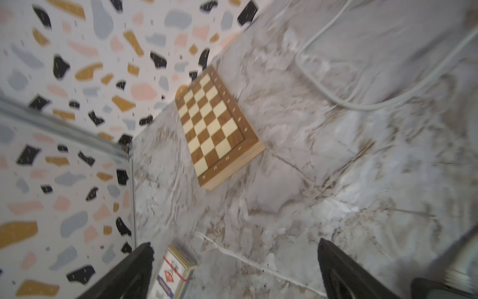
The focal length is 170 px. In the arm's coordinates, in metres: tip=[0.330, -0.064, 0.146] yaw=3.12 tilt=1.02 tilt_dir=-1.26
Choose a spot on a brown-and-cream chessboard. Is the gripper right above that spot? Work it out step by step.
Brown-and-cream chessboard: at (214, 124)
Where the gripper would land: (289, 248)
Offset right in the picture: about -0.096 m
Offset up in the picture: about 0.181 m
Picture right, in the arm's axes = (cos(yaw), sin(yaw)) = (cos(3.12), sin(3.12)) = (-1.000, 0.022)
Picture up, in the arm's axes = (-sin(yaw), cos(yaw)) = (-0.022, -1.000)
Move = offset right * picture right + offset up * picture up = -0.096 * (-1.000, 0.022) + 0.181 * (-0.022, -1.000) = (0.092, -0.183) m
Target = tip + move = (0.330, -0.064) + (0.092, -0.183) = (0.422, -0.247) m
Distance to move = sqrt(0.092^2 + (-0.183)^2) = 0.205 m
Lined up (within 0.02 m)? 0.205 >= 0.02, so no
